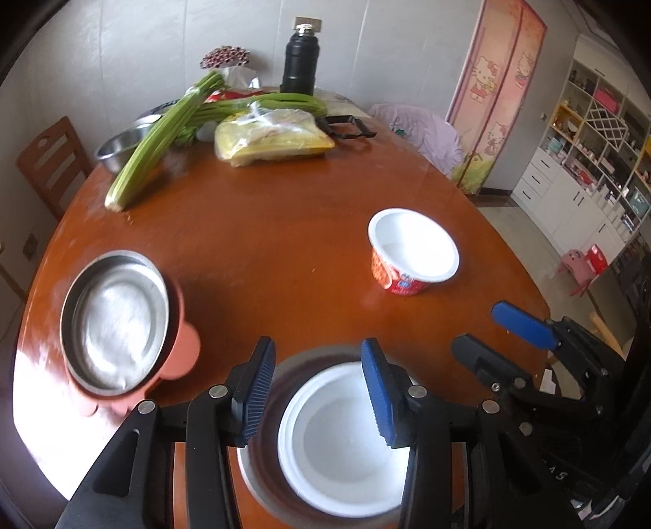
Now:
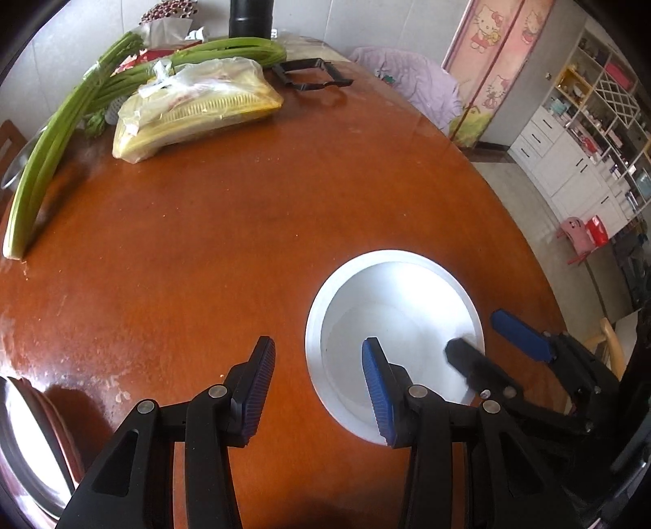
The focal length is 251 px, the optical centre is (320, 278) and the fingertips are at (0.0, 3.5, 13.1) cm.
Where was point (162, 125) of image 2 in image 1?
[261, 145]
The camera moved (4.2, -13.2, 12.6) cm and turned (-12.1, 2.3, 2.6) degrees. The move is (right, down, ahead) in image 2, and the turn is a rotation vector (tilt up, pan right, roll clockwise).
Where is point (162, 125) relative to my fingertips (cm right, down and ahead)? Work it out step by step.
Match in image 1: (261, 145)
Lens distortion: too large to triangulate
Depth by eye ≈ 18.9 cm
Right of the camera ≈ -16.8 cm
Down from the camera ≈ -16.2 cm
Offset = (right, down, depth) - fingertips = (-16.8, -16.2, 18.9) - (0.0, 3.5, 13.1) = (-16.8, -19.7, 5.8) cm
Would the fingertips close on that exact spot? no
